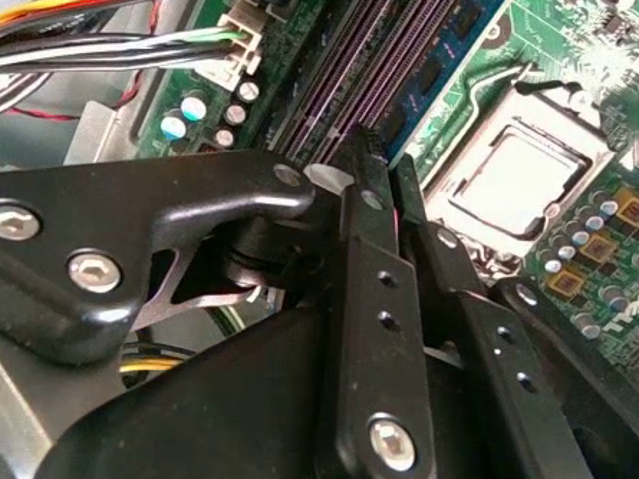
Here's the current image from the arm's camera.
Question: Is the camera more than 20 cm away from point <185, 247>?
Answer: no

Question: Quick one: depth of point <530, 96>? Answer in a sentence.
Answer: The camera's distance to point <530, 96> comes out to 17.9 cm.

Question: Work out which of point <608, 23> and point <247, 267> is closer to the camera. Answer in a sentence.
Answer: In the depth comparison of point <608, 23> and point <247, 267>, the closer one is point <247, 267>.

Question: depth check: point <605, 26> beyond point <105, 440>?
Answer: yes

